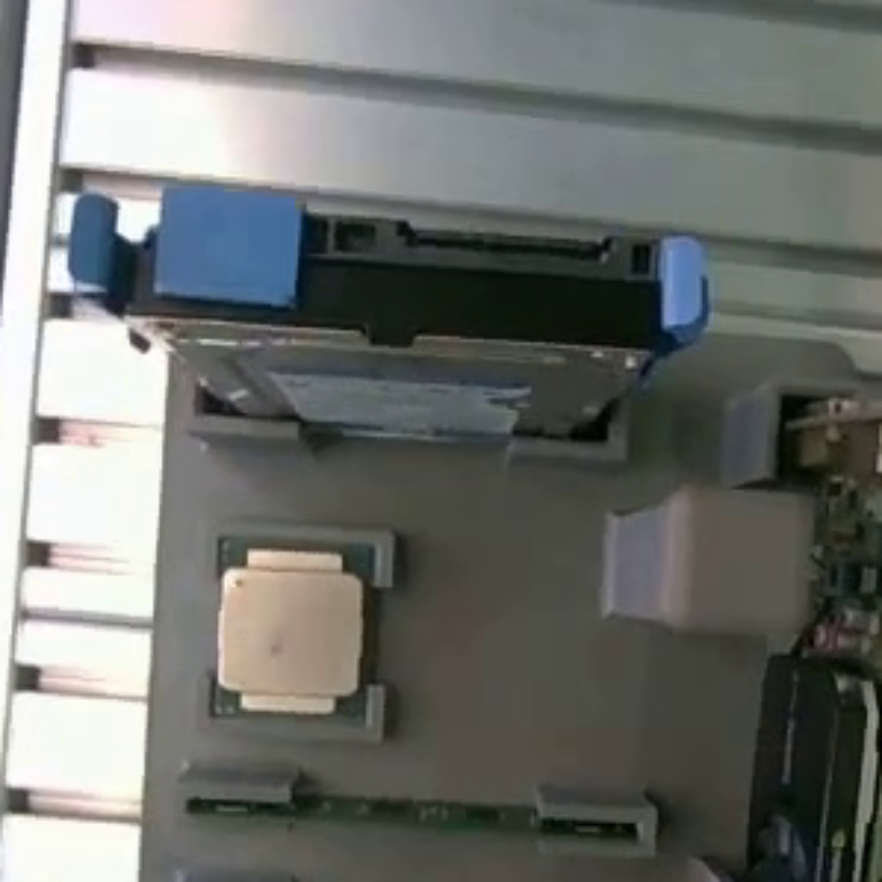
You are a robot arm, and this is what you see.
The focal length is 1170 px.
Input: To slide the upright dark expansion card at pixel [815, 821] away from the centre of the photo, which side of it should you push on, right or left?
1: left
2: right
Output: 1
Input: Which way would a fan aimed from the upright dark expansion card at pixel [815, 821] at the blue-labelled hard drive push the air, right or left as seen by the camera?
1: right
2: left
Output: 2
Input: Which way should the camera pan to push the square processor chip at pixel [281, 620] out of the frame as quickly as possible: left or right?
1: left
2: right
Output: 2
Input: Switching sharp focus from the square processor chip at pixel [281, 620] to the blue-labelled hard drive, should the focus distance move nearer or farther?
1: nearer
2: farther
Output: 1
